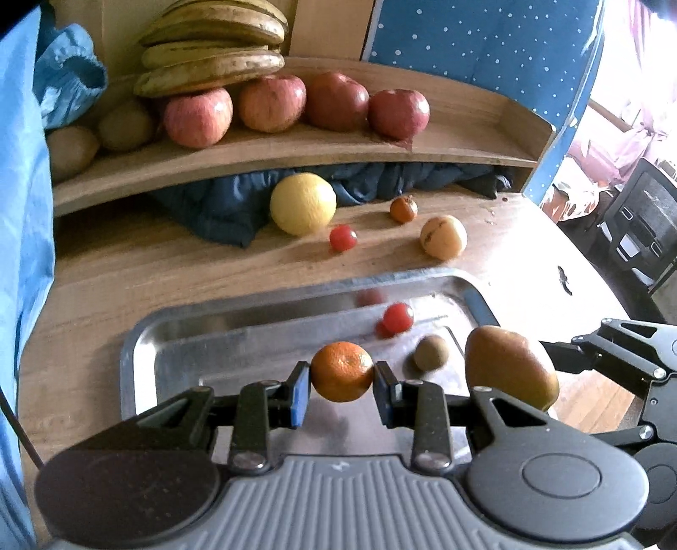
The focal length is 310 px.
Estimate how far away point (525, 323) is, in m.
0.279
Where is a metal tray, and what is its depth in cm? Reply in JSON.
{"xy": [233, 342], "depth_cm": 21.0}
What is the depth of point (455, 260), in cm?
31.3
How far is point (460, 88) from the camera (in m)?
0.369
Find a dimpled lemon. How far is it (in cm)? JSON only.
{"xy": [301, 201], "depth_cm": 25.6}
